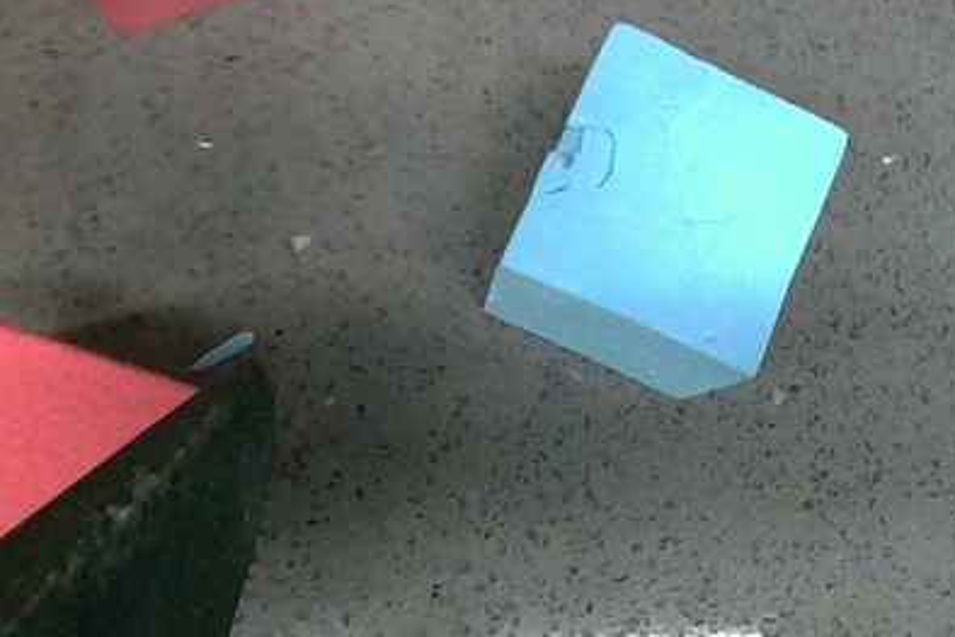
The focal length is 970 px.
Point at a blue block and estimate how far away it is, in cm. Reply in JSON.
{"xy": [675, 199], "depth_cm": 20.4}
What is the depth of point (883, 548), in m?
0.253
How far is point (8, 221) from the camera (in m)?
0.237
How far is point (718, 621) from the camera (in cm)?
24.1
